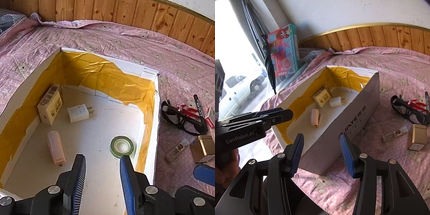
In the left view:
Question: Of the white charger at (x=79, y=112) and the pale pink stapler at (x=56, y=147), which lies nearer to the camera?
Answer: The pale pink stapler.

